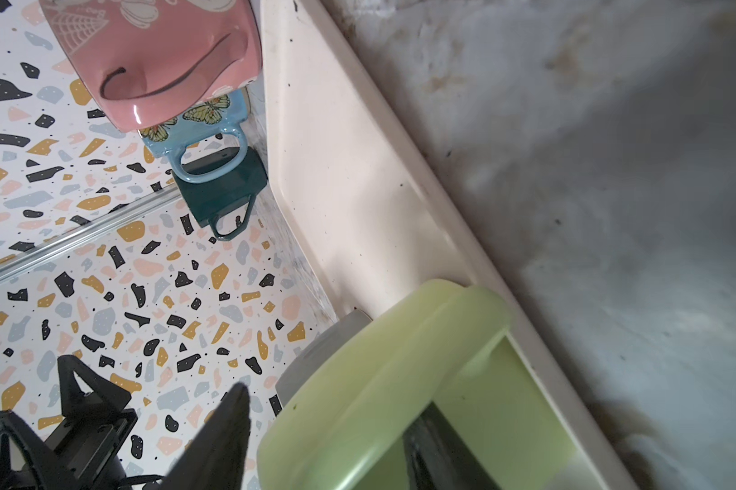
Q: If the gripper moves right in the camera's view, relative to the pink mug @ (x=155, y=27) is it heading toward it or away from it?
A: Away from it.
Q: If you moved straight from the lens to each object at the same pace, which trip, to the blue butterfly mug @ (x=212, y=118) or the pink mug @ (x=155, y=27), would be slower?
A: The blue butterfly mug.
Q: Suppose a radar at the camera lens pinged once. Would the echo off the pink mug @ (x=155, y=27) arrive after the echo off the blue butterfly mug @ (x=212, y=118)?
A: No.
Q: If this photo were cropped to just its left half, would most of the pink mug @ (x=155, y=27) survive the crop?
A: Yes.
